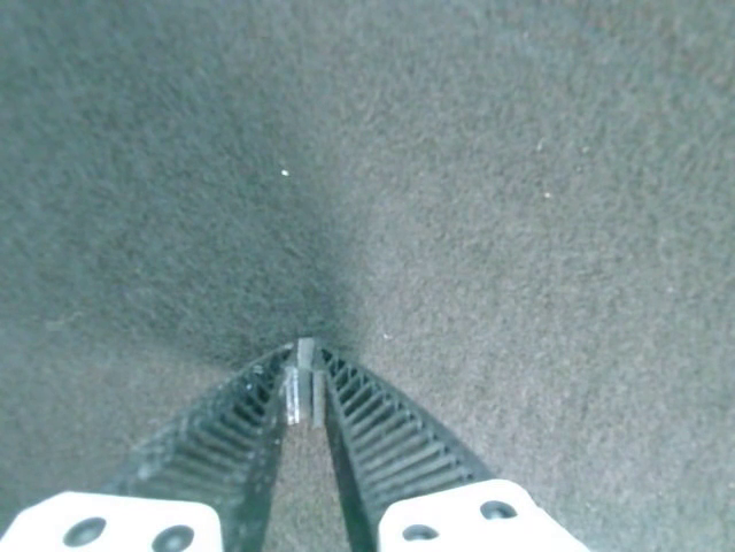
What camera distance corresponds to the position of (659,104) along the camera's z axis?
0.429 ft

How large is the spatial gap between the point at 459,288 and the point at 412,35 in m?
0.066

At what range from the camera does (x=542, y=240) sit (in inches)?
5.38

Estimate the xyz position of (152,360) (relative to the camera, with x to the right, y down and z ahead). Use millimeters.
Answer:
(-60, 24, 145)

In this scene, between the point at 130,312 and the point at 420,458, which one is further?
the point at 130,312

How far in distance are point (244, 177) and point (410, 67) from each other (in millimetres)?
52

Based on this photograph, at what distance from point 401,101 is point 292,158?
3.2 centimetres

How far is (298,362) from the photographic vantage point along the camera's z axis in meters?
0.125

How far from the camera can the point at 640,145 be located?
0.434 ft

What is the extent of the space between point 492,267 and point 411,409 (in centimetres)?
5.4

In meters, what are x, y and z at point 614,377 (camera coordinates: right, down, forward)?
(0.067, 0.028, 0.140)

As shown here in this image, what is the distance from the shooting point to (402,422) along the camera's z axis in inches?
3.84

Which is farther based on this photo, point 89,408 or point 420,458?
point 89,408

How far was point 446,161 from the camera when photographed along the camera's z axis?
0.445ft

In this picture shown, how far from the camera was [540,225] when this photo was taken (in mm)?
136

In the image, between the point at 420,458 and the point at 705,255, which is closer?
the point at 420,458

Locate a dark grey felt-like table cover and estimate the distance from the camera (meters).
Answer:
(517,173), 0.135 meters

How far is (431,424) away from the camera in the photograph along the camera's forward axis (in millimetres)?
96
